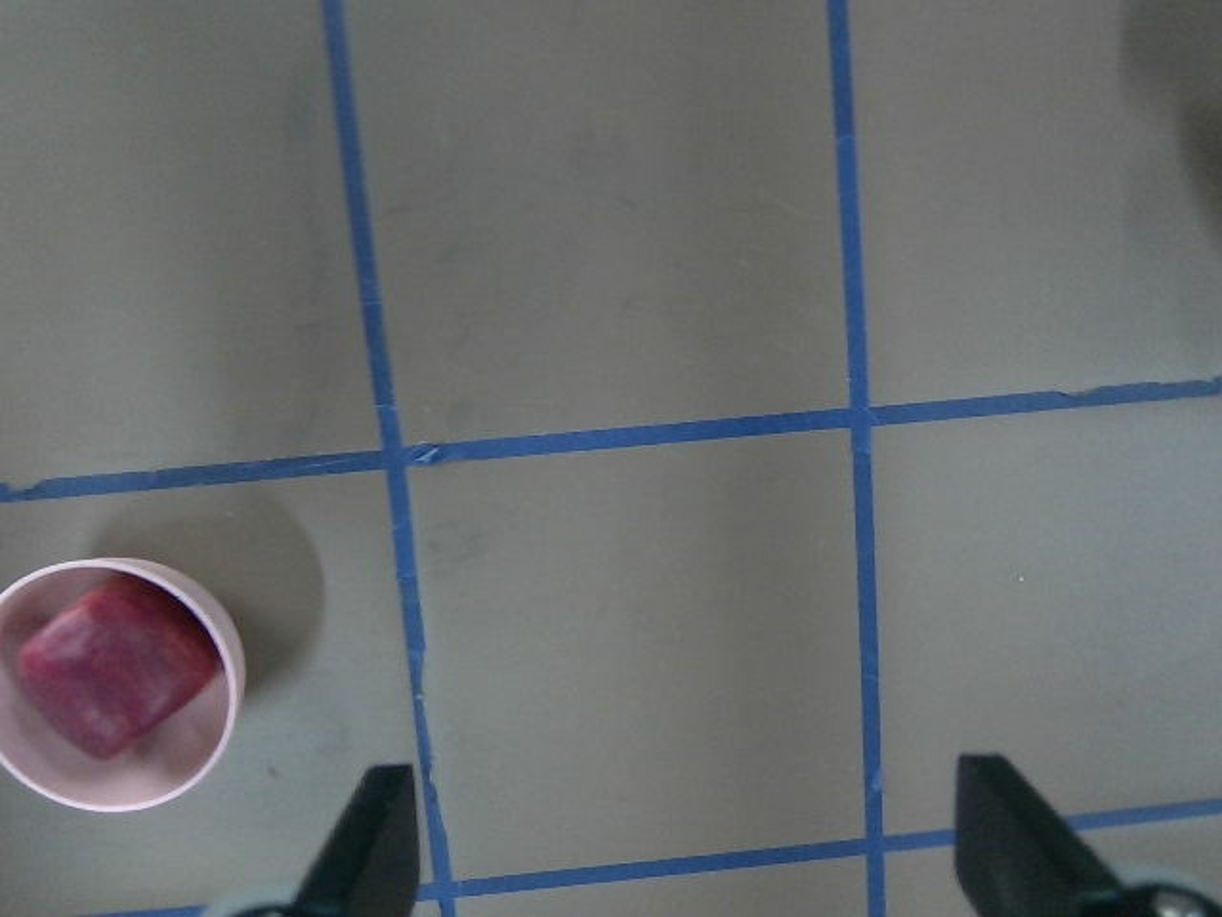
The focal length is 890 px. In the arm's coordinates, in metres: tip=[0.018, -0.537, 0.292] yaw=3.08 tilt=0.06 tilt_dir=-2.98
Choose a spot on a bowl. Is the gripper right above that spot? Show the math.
Bowl: at (172, 755)
Spot straight below the gripper: (612, 525)
Error right in the picture ≈ -0.212 m
Error up in the picture ≈ -0.098 m
Picture right, in the arm's axes = (cos(yaw), sin(yaw)) = (cos(3.08), sin(3.08)) = (-0.998, 0.062)
Picture up, in the arm's axes = (-sin(yaw), cos(yaw)) = (-0.062, -0.998)
Move = error right × picture right + error up × picture up = -0.212 × (-0.998, 0.062) + (-0.098) × (-0.062, -0.998) = (0.218, 0.085) m
Target = tip + move = (0.018, -0.537) + (0.218, 0.085) = (0.236, -0.452) m
Length of the move = √(0.218² + 0.085²) = 0.234 m
Lined up (within 0.02 m)? 0.234 ≥ 0.02, so no
